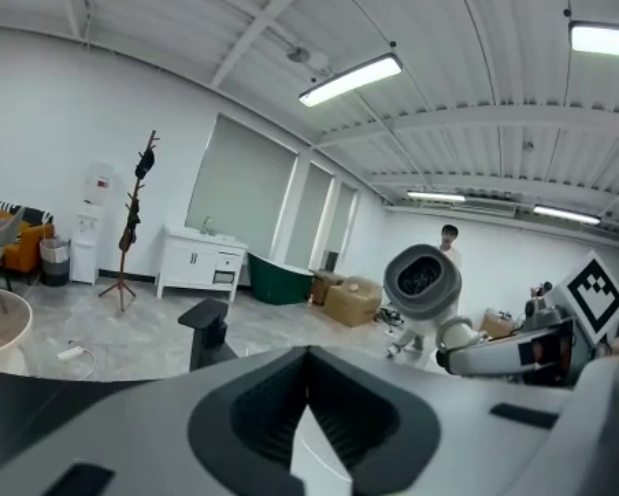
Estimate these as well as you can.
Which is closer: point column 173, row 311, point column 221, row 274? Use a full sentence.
Between point column 173, row 311 and point column 221, row 274, the lens is nearest to point column 173, row 311.
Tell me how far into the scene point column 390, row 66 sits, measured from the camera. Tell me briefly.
Point column 390, row 66 sits 3.9 feet from the camera.
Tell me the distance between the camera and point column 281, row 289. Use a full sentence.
Point column 281, row 289 appears at a camera distance of 9.6 feet.
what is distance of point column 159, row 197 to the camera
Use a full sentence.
Looking through the camera, point column 159, row 197 is about 7.1 feet away.
